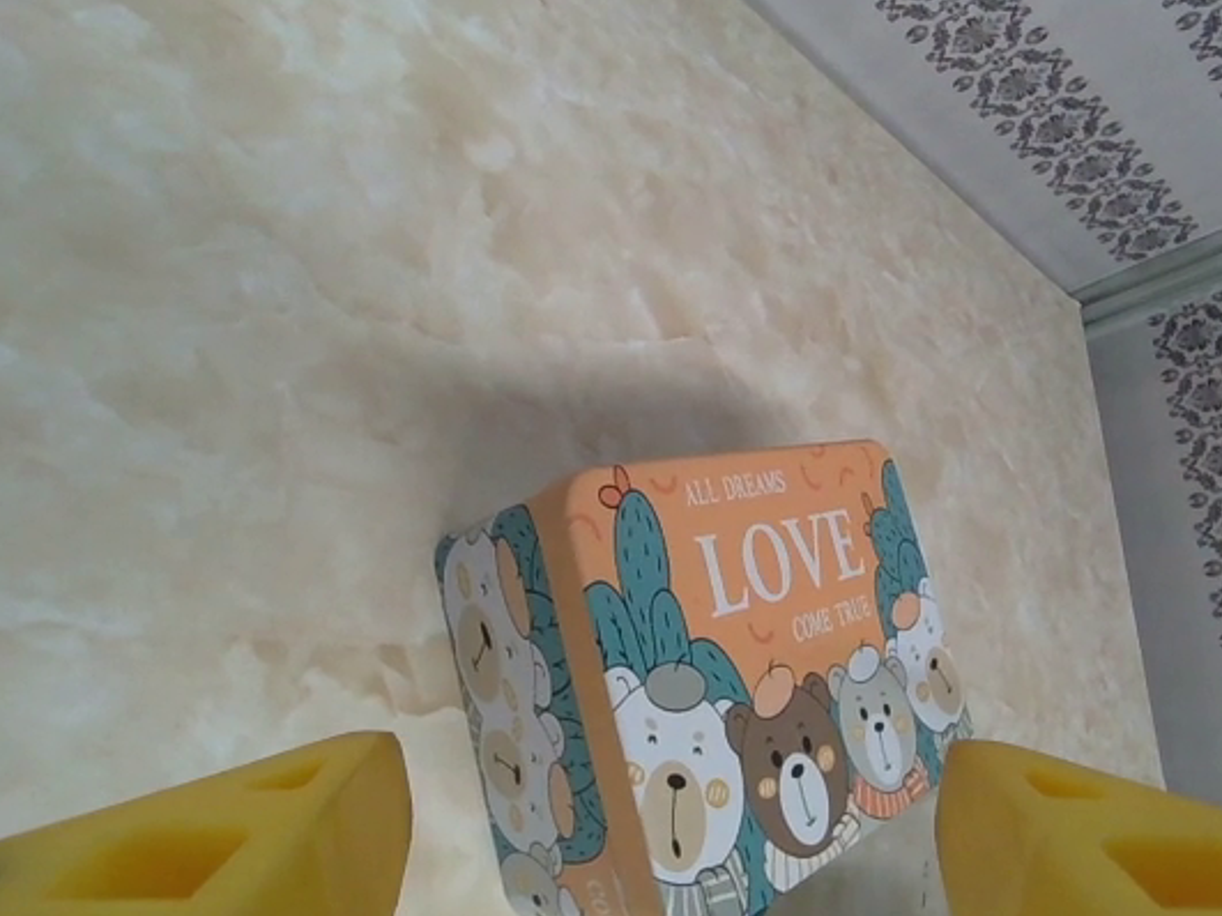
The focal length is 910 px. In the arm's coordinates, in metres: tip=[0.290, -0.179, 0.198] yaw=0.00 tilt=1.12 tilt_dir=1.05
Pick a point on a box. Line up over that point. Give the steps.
Box: pixel (714, 687)
Where the gripper would land: (114, 833)
Offset right in the picture ≈ 0.125 m
Offset up in the picture ≈ 0.042 m
Picture right, in the arm's axes = (cos(yaw), sin(yaw)) = (cos(0.00), sin(0.00)) = (1.000, 0.000)
Picture up, in the arm's axes = (-sin(yaw), cos(yaw)) = (0.000, 1.000)
Move = offset right × picture right + offset up × picture up = 0.125 × (1.000, 0.000) + 0.042 × (0.000, 1.000) = (0.125, 0.042) m
New position = tip + move = (0.290, -0.179) + (0.125, 0.042) = (0.415, -0.137) m
Distance to move = √(0.125² + 0.042²) = 0.132 m
Lined up to begin with (within 0.02 m)? 0.132 ≥ 0.02, so no
